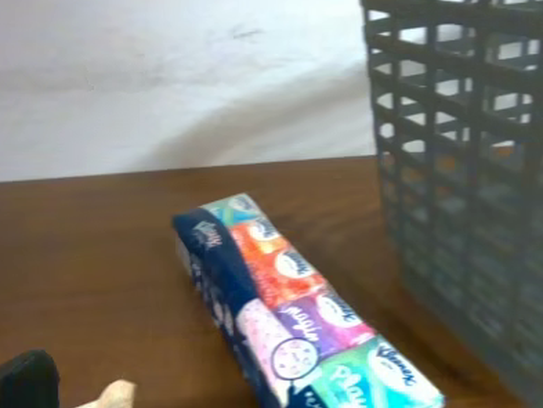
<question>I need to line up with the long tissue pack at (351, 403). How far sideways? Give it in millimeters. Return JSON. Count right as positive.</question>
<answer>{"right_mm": 14}</answer>
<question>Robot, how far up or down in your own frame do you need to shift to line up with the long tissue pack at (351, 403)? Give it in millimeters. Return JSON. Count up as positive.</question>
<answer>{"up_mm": -107}</answer>
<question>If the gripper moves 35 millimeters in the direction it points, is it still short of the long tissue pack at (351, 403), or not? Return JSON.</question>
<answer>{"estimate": true}</answer>
